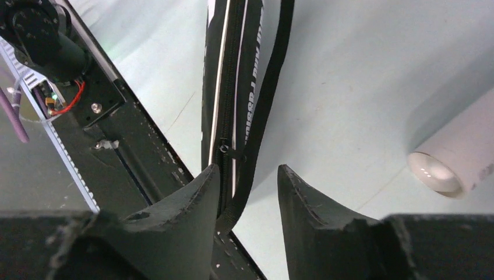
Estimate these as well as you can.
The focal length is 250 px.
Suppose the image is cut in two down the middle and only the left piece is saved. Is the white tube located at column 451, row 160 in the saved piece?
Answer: no
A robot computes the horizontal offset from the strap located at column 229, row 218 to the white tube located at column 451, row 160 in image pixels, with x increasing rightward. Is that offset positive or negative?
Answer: positive
